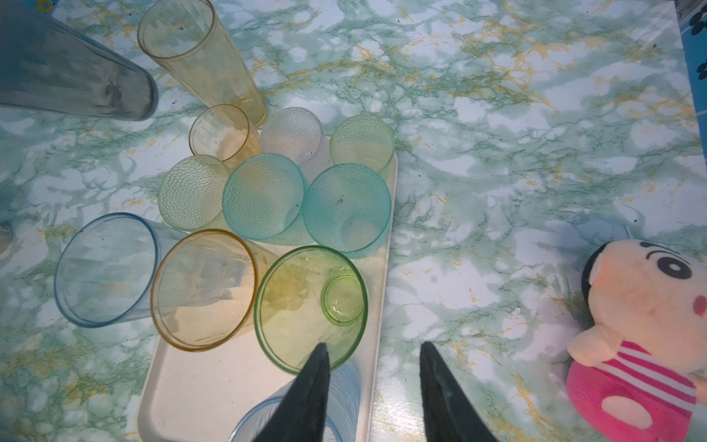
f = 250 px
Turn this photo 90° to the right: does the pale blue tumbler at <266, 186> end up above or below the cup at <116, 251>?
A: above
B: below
B
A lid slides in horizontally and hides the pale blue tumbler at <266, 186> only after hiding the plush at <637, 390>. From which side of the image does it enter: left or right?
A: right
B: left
A
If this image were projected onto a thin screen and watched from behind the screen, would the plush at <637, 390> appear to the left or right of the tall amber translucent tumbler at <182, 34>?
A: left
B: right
A
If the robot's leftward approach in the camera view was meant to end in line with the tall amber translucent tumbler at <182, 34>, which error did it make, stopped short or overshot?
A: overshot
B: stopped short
B
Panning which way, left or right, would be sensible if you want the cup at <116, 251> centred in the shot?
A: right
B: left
B
